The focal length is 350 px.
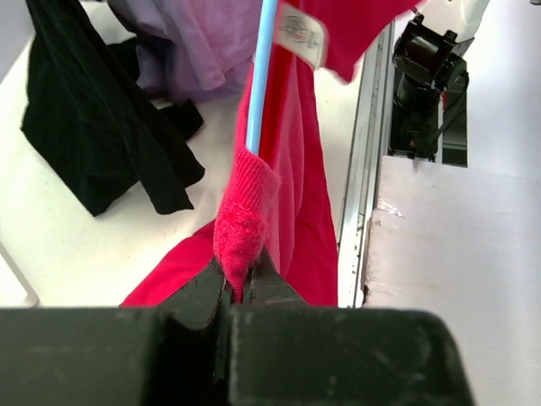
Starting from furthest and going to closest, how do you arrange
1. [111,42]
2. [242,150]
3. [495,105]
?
[111,42] → [495,105] → [242,150]

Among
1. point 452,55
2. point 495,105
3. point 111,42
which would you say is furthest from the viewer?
point 111,42

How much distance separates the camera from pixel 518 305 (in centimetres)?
44.5

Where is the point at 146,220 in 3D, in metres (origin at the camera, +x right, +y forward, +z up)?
(-0.191, 0.535, -0.026)

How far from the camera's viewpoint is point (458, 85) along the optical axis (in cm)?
57.8

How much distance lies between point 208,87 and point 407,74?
0.886ft

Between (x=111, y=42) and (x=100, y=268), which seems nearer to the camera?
(x=100, y=268)

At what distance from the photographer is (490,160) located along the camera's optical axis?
0.535 m

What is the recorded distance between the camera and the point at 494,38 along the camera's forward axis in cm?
62.6

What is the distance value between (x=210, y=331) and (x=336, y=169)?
0.500 meters

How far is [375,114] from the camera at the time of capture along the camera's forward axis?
1.915 ft

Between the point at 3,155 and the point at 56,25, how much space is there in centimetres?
47.1

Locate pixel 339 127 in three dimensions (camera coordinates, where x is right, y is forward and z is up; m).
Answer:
(0.112, 0.577, 0.122)

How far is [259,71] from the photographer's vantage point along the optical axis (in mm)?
104

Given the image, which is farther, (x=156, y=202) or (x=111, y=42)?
(x=111, y=42)

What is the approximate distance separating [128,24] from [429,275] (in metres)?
0.588

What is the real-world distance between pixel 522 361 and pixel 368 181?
11.42 inches

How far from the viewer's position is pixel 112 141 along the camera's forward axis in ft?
1.415

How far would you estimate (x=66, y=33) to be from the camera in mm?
267

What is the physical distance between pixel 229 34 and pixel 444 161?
0.365 metres

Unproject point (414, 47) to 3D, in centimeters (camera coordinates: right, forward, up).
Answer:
(18.3, 45.5, 19.8)

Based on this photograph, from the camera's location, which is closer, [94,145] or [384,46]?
[94,145]

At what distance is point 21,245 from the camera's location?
1.755 feet
